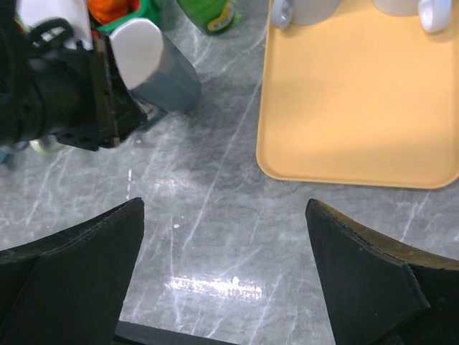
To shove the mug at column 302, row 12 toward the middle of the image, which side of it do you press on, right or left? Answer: right
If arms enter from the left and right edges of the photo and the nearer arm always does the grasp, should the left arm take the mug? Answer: no
